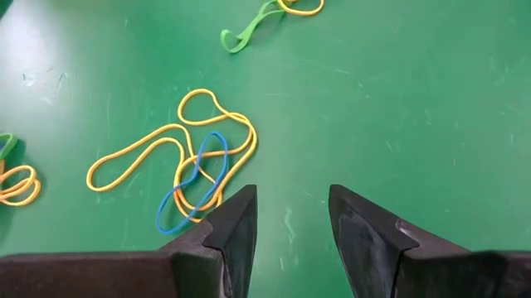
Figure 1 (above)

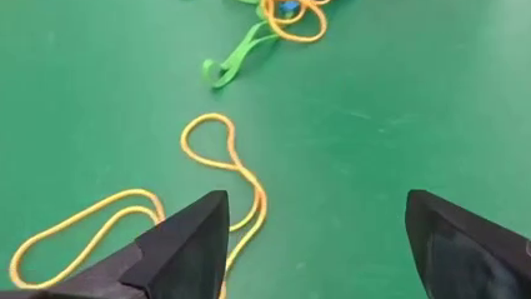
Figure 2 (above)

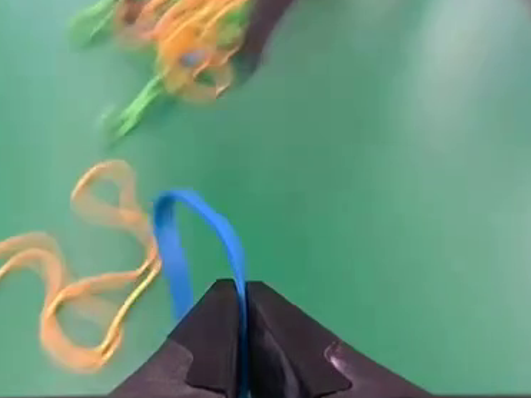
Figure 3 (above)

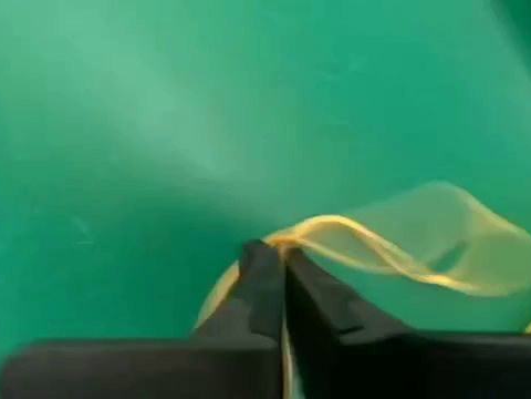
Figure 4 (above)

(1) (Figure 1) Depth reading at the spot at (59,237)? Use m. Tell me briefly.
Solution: 0.196 m.
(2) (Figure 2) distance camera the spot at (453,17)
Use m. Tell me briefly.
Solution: Close to 0.302 m.
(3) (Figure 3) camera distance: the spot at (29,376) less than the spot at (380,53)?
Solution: yes
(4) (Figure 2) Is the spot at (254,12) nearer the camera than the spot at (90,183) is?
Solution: no
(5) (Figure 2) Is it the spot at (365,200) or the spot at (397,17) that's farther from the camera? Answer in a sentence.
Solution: I'd go with the spot at (397,17).
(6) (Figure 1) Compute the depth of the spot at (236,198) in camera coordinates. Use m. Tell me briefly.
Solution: Around 0.091 m.
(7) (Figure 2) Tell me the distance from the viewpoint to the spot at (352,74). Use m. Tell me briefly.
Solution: Close to 0.280 m.
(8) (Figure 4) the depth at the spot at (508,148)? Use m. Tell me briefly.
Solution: About 0.117 m.
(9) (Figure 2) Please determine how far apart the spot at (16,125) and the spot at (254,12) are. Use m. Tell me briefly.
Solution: About 0.188 m apart.
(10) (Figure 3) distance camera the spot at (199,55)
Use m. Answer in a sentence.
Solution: It's about 0.345 m away.
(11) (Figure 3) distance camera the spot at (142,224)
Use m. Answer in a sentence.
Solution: The spot at (142,224) sits about 0.271 m away.
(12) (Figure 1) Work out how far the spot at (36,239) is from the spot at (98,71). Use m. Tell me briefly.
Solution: Just about 0.161 m.
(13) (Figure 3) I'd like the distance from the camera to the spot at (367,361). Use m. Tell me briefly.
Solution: Approximately 0.069 m.
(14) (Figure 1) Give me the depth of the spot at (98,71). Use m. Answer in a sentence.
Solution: I'd say 0.266 m.
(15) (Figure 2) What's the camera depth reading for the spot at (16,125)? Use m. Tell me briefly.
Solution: Somewhere near 0.275 m.
